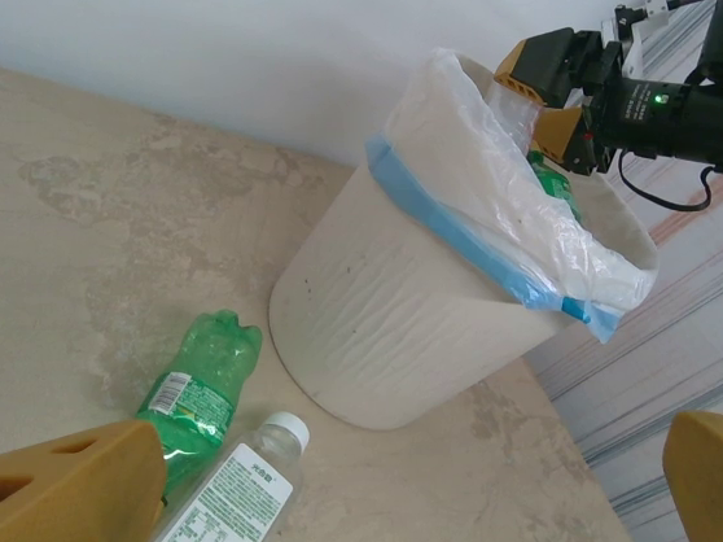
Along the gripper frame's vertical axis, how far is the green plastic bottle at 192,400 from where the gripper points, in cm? 17.3cm down
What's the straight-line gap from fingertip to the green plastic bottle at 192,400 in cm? 30.3cm
